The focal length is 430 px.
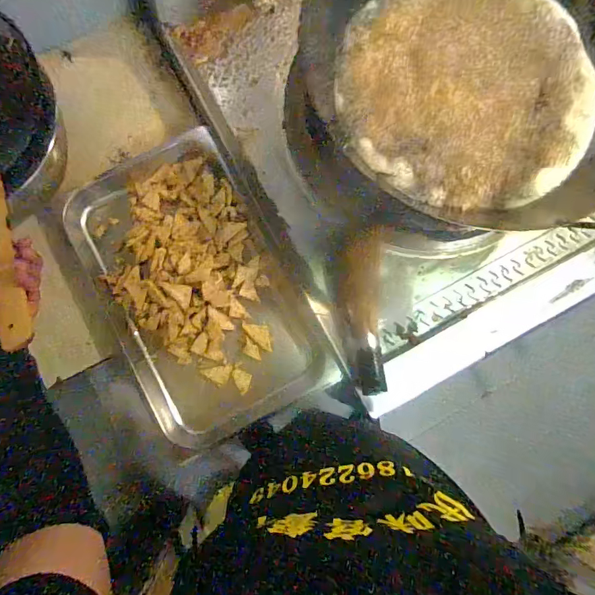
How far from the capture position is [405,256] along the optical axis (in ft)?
2.666

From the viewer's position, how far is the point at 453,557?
21.04 inches

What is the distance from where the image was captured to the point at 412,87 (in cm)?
71.4

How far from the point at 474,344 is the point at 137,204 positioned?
2.214 feet

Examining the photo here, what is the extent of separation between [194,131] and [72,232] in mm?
298

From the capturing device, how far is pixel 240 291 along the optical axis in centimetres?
77.9

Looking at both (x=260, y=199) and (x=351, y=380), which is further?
(x=260, y=199)

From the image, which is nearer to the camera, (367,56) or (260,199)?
(367,56)

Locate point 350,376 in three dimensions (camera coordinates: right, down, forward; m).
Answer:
(0.088, 0.133, 0.725)

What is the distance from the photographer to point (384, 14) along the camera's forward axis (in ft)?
2.389

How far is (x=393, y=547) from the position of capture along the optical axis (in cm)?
54.7

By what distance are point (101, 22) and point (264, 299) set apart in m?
0.608

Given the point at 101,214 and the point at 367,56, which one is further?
the point at 101,214

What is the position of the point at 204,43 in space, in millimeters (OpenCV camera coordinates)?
(-180, -485, 830)

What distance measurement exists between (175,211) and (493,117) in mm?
560

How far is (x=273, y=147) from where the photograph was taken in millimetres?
827

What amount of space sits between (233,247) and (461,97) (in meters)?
0.450

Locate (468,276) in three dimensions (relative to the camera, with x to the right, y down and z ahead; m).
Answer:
(0.323, -0.040, 0.841)

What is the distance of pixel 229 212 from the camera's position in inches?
31.72

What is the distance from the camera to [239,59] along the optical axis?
33.09 inches

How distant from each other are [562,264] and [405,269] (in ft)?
0.975
